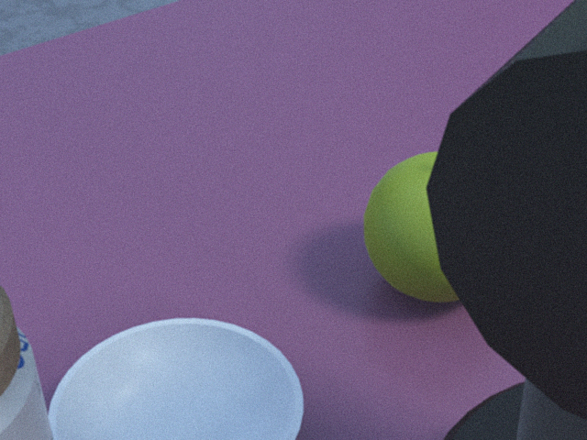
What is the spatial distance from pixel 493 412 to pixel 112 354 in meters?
0.148

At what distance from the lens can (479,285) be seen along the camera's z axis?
0.265 meters

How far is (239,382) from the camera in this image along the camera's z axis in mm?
441

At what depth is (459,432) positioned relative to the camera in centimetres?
38.6

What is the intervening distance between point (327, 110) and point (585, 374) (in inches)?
14.22

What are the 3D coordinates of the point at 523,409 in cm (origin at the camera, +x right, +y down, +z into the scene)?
(6.7, 5.5, 33.3)

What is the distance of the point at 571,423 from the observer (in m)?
0.299

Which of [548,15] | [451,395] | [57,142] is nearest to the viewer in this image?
[451,395]

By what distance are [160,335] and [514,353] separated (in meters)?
0.205

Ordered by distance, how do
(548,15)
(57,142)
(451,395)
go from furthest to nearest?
(548,15)
(57,142)
(451,395)

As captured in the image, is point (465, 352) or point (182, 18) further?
point (182, 18)

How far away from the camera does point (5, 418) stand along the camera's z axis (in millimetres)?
279

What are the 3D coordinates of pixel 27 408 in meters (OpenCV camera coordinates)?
(-0.067, 0.047, 0.286)

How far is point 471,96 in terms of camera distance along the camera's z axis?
237mm

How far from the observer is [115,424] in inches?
16.98

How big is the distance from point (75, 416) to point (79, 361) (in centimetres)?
2.1

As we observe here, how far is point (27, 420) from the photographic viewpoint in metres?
0.287

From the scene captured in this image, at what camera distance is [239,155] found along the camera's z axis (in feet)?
1.887

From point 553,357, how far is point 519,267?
25mm

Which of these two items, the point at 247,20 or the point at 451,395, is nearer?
the point at 451,395

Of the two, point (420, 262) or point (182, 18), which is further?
point (182, 18)

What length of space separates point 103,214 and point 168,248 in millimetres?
42

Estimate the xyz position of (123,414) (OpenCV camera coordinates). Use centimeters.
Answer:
(-6.5, 7.5, 43.5)
